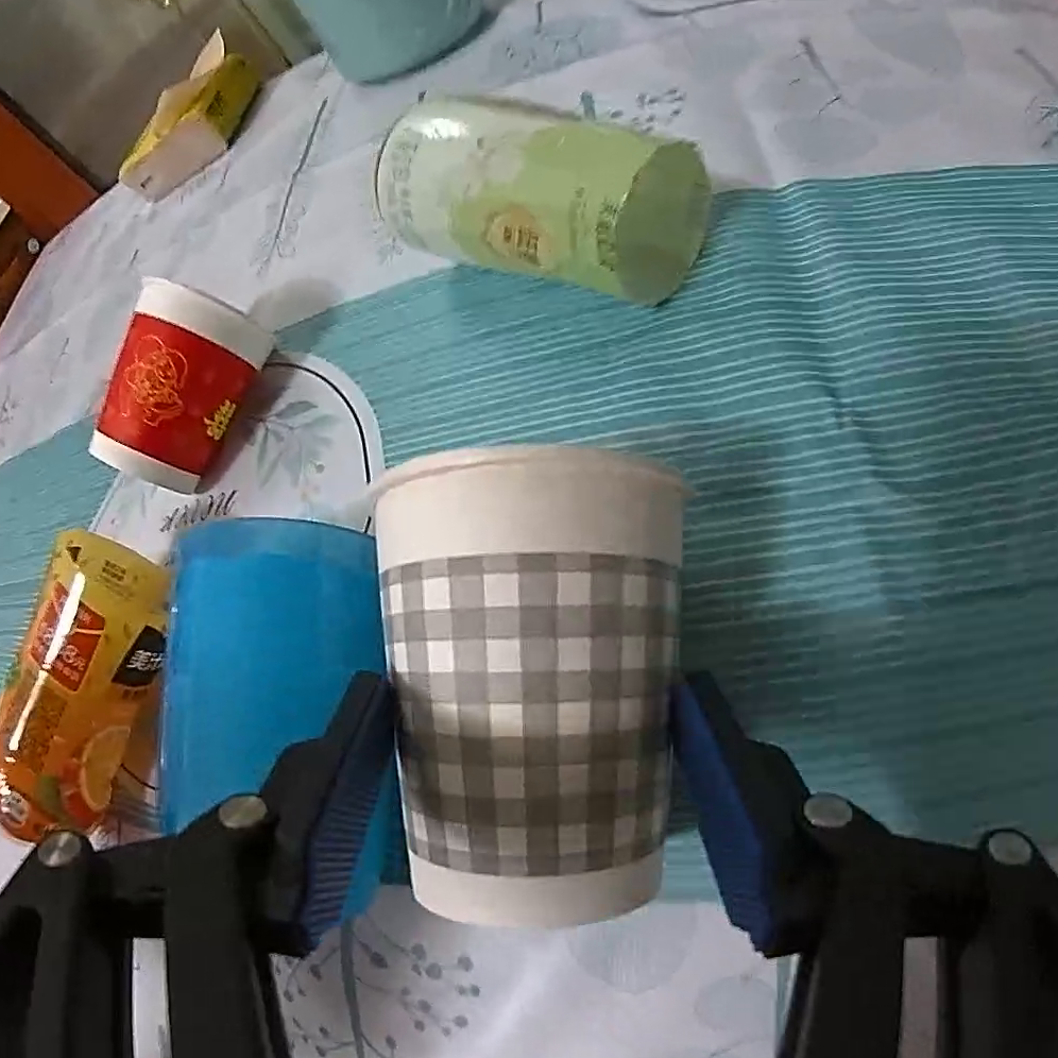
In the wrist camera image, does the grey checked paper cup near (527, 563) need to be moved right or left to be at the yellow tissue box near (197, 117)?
Left.
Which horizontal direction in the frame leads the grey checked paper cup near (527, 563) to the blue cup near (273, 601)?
Left.
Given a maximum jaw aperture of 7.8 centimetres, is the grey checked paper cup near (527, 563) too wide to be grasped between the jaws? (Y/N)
N.
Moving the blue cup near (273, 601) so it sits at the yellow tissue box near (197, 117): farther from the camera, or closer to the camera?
Farther.
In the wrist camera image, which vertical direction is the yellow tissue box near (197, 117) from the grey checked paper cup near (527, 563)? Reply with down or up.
Up.
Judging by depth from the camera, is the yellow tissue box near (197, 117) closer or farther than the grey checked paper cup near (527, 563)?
Farther.
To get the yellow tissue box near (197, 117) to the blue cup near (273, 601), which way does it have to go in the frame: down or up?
Down.
